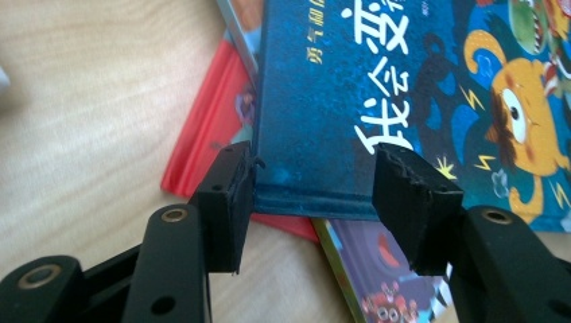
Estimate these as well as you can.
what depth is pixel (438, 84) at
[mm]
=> 155 mm
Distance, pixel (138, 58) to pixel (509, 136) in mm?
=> 210 mm
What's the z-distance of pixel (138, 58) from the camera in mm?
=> 123 mm
